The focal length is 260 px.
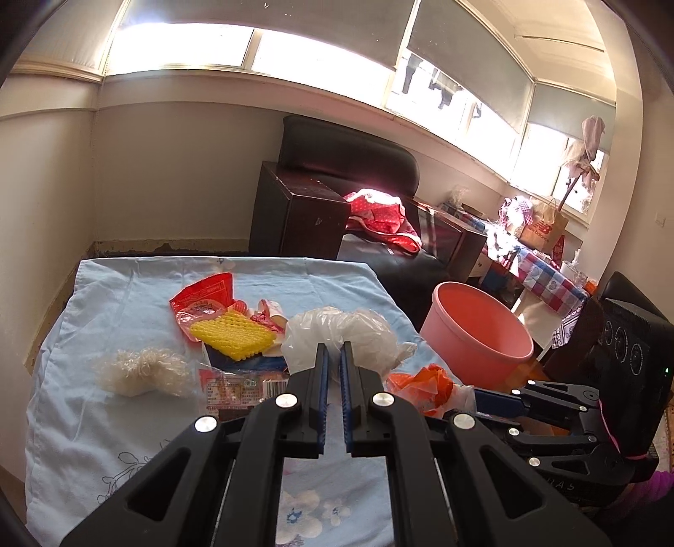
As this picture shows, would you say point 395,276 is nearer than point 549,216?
Yes

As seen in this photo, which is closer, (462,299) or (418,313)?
(462,299)

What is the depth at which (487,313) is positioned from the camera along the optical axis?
49.4 centimetres

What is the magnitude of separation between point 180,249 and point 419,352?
4.512 feet

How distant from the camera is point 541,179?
168.7cm

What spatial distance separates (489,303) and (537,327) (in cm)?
126.9

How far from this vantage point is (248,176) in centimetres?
120.5

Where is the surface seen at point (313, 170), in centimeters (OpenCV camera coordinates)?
(-10.1, -53.9, 112.9)

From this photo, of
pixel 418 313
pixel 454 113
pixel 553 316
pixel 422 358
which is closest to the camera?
pixel 422 358

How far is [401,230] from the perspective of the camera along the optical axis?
123.0 centimetres

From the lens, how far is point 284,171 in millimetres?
1016

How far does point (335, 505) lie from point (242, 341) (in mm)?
162

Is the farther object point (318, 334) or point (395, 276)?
point (395, 276)

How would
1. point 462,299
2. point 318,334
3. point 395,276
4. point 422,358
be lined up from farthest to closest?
point 395,276, point 462,299, point 422,358, point 318,334

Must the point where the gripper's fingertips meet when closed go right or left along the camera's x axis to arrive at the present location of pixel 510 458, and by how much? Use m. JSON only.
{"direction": "right", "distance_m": 0.049}

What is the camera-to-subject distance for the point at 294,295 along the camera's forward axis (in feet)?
1.288

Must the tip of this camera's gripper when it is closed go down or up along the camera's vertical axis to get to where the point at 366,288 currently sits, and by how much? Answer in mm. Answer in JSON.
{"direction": "up", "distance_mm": 30}

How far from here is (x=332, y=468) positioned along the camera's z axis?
7.24 inches

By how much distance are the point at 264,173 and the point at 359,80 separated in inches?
32.60

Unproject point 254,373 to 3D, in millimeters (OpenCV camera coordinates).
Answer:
(-65, 70, 193)

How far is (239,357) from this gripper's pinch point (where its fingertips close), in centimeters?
11.2

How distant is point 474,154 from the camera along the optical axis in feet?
5.648

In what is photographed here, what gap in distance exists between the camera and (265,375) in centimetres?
19.6

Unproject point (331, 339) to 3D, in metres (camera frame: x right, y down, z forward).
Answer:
(-0.002, 0.026, 0.124)

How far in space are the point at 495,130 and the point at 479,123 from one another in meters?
0.261

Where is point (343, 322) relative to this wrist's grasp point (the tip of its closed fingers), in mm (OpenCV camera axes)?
(5, -16, 2)

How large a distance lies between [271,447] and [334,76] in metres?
1.587
